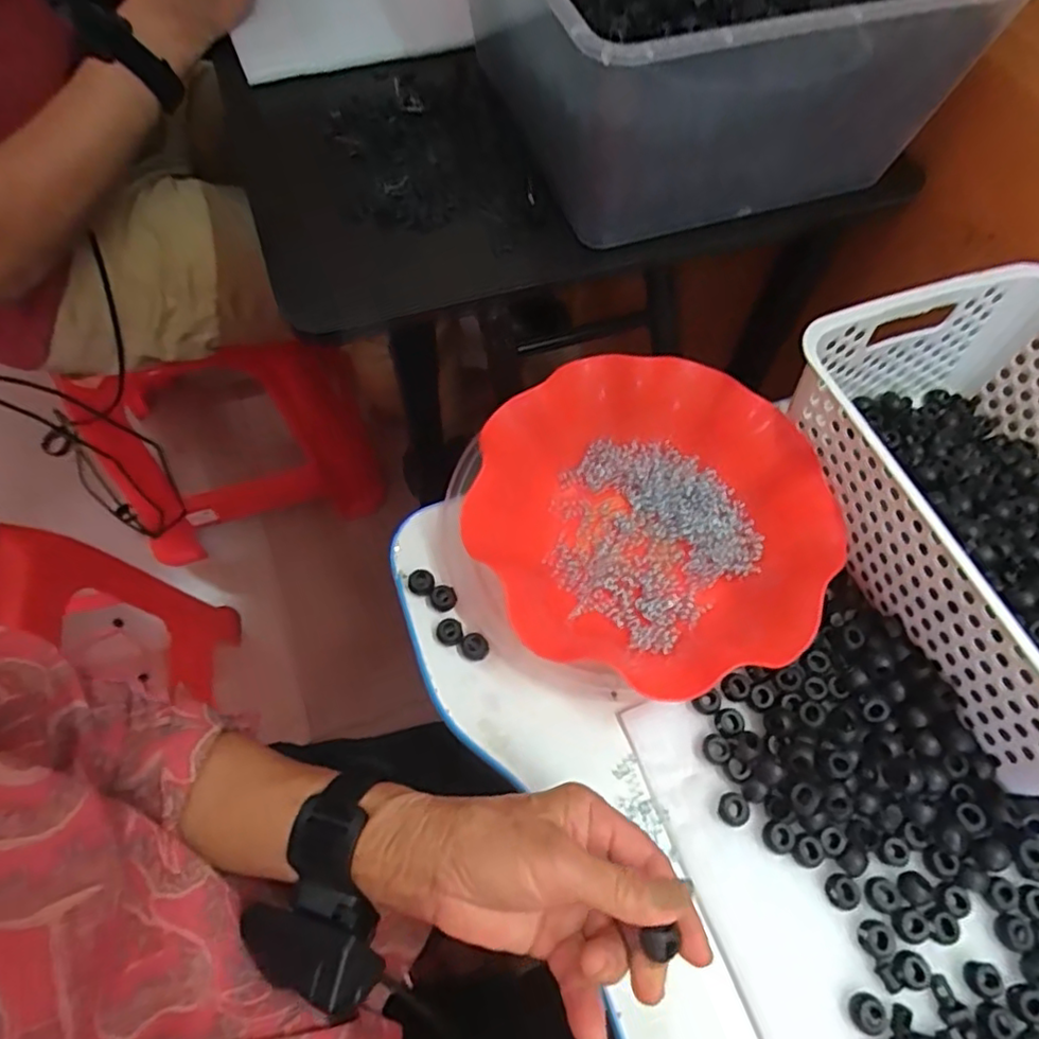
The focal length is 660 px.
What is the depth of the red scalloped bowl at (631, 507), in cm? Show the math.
Opposite edges: (459, 528), (845, 528)
Actual size ≈ 25.4 cm
Apparent size = 845 − 459 = 386 px
Depth = focal length × actual size ÷ apparent size = 660 × 25.4 ÷ 386 = 43.4 cm
